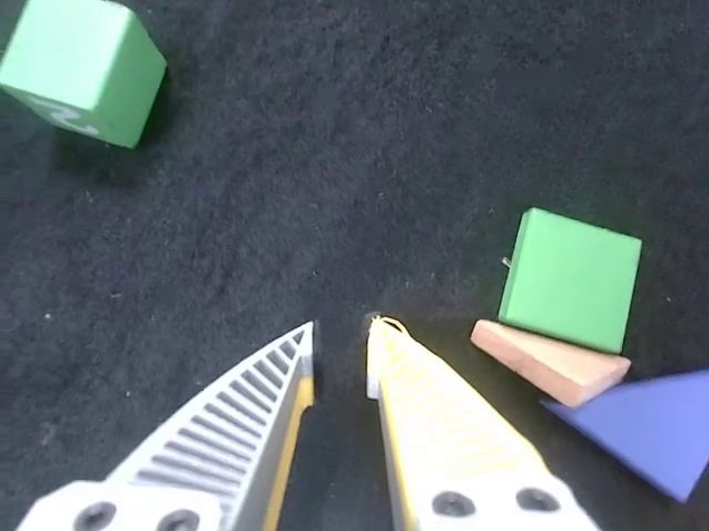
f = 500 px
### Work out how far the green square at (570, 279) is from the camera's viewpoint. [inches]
The depth is 5.7 in.

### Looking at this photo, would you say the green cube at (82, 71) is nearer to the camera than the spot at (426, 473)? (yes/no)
no

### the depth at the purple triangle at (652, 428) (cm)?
The purple triangle at (652, 428) sits about 14.2 cm away.

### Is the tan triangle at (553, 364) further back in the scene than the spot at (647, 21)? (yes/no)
no

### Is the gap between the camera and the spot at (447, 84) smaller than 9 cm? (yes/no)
no

